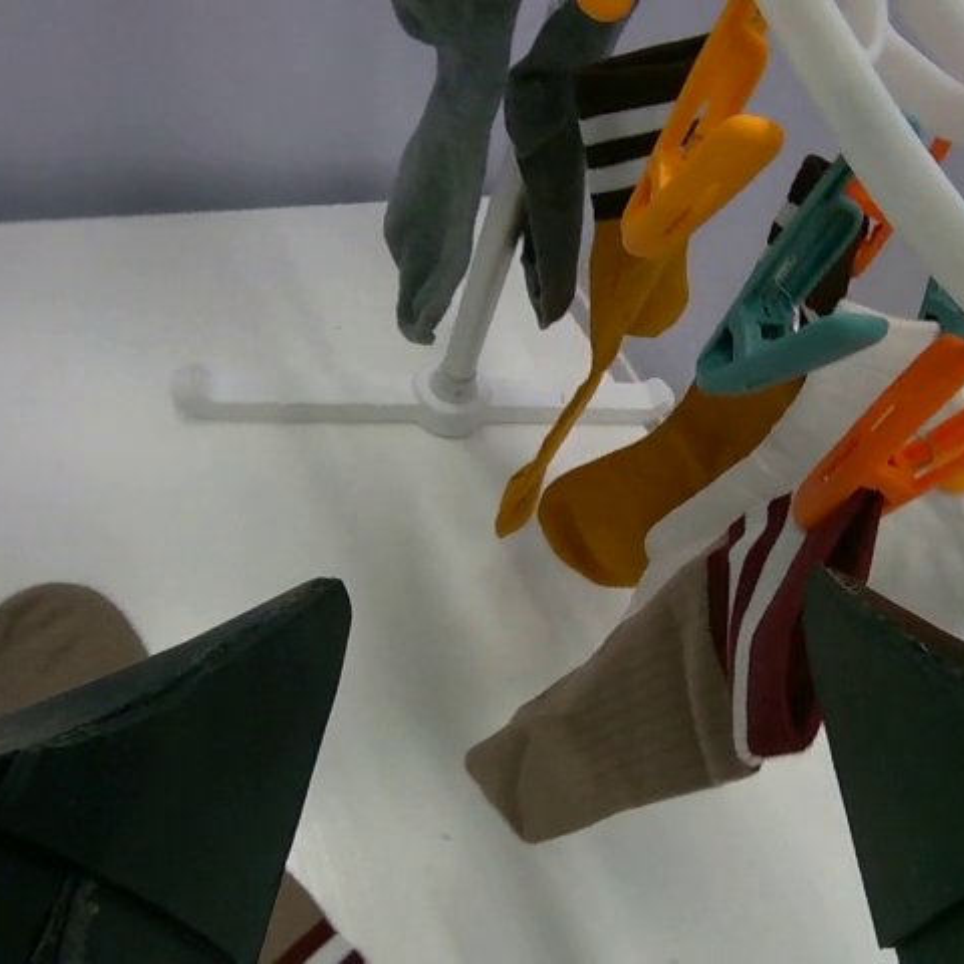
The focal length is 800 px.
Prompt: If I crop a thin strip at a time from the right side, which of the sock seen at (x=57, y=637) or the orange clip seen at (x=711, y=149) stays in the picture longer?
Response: The sock.

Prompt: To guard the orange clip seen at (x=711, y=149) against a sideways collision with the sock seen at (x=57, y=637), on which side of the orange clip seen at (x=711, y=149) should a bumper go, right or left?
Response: Left.

